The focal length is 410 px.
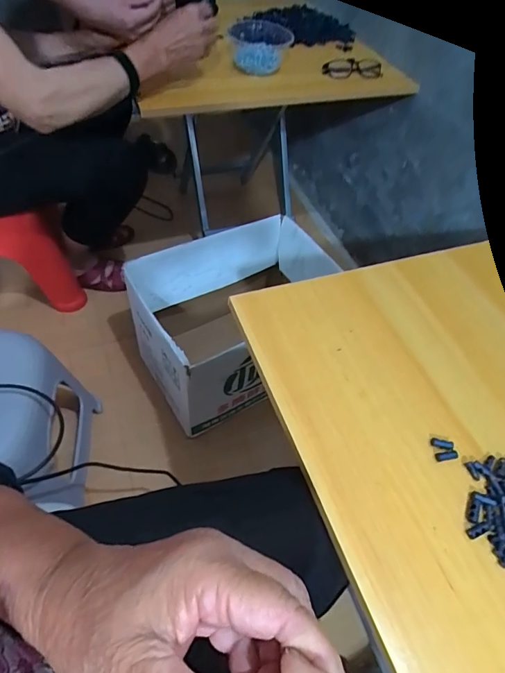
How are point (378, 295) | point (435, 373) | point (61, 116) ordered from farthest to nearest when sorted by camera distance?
point (61, 116)
point (378, 295)
point (435, 373)

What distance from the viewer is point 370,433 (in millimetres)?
378

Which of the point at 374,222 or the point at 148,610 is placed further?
the point at 374,222

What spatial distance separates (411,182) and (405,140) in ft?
0.341

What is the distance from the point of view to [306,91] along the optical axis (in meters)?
0.899

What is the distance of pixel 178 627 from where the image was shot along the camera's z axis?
0.176 meters

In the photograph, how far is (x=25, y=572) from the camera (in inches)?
7.64

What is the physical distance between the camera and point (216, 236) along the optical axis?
0.883 meters

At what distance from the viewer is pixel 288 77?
2.958 ft

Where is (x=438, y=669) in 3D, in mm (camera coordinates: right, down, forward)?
(129, 230, 281)

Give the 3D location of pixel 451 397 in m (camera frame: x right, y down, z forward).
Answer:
(0.203, 0.062, 0.414)

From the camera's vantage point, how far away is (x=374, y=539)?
0.322m

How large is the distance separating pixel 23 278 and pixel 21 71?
24.38 inches

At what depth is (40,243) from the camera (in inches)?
34.50

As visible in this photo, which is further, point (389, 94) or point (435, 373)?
point (389, 94)

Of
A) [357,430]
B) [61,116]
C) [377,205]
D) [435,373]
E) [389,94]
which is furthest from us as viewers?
[377,205]

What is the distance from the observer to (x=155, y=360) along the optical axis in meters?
0.848

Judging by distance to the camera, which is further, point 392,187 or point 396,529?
point 392,187

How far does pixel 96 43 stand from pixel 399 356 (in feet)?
2.906

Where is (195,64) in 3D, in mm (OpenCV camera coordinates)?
(-113, -537, 802)

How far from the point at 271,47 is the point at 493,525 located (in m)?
1.016
